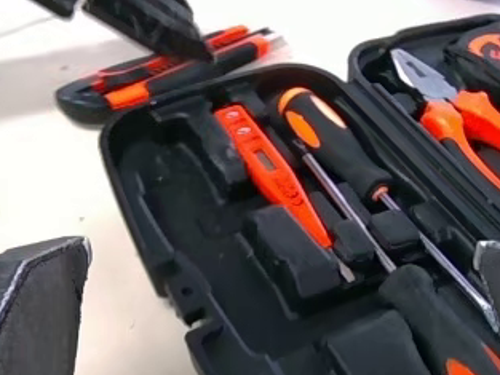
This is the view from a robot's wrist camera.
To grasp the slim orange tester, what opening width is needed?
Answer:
~20 mm
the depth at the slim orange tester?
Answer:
~300 mm
